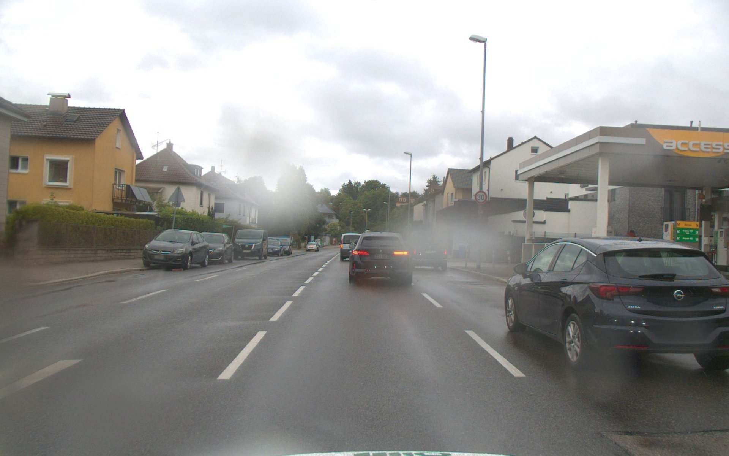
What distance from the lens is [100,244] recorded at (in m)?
25.8

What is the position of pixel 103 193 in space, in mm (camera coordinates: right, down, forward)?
(-17782, -1957, 40852)

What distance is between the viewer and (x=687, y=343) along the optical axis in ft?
19.4

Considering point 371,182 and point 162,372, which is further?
point 371,182

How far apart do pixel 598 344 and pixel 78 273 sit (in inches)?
661

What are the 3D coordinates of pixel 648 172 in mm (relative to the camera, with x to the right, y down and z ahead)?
(13145, -2330, 28969)

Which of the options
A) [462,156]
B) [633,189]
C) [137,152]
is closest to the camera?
[462,156]

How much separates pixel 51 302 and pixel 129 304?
1.47 metres

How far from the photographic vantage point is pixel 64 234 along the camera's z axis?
22461 mm

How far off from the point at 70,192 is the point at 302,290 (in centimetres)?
2981

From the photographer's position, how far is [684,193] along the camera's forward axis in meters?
38.2

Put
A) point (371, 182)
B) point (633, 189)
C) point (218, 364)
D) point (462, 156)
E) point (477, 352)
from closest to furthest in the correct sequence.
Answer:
point (218, 364)
point (477, 352)
point (371, 182)
point (462, 156)
point (633, 189)

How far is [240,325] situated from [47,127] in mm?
36546

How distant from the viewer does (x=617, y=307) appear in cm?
613

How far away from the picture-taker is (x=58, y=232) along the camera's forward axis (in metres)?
22.1

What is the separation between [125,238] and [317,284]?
49.9 feet

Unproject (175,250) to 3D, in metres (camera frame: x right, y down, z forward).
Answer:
(-7.57, 0.99, 23.79)

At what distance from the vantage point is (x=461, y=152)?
2832 centimetres

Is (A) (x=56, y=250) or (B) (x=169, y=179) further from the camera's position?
(B) (x=169, y=179)

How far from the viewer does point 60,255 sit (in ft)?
69.0

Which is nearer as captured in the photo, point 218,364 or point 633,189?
point 218,364

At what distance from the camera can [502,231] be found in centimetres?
5000

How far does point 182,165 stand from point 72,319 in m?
56.5
